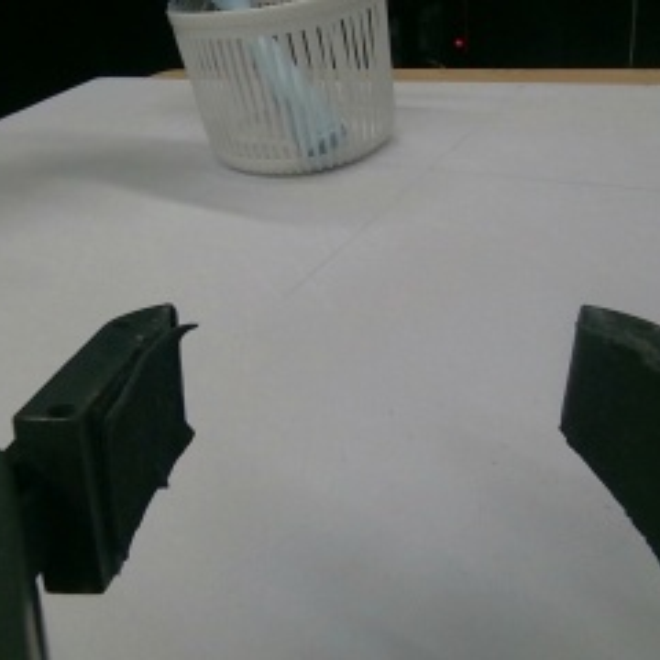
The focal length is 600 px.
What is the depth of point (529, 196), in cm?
29.2
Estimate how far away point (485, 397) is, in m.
0.192
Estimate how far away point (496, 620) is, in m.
0.137
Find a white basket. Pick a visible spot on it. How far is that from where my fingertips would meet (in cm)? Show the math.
Where the fingertips would meet: pixel (373, 364), depth ≈ 11.2 cm
White basket: pixel (290, 61), depth ≈ 31.6 cm
Forward = object depth - fingertip depth = 31.6 - 11.2 = 20.4 cm
Right of the fingertips ≈ -2.8 cm
Down from the fingertips ≈ -14.8 cm
Straight-line distance = √(forward² + right² + down²) = √(20.4² + (-2.8)² + (-14.8)²) = 25.4 cm
